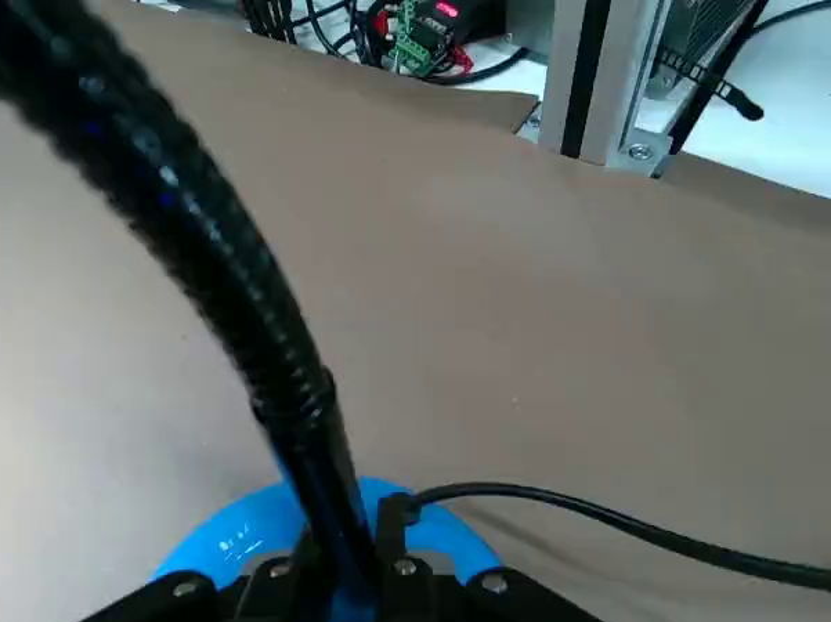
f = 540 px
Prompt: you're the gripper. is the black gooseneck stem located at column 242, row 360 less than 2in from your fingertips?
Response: Nope

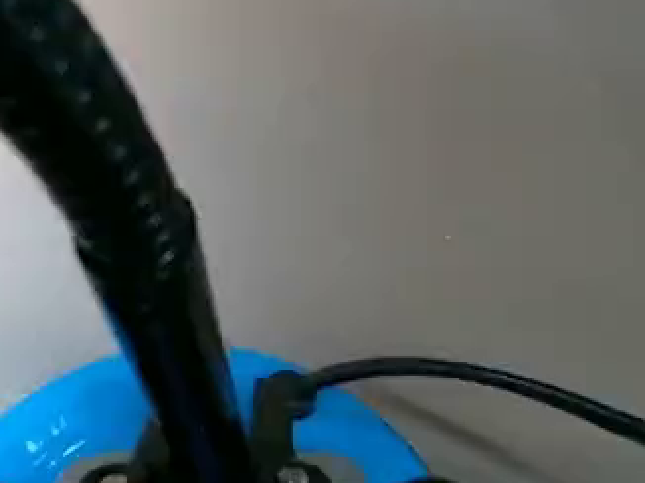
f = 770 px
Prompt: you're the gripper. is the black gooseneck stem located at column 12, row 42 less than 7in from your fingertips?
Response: Yep

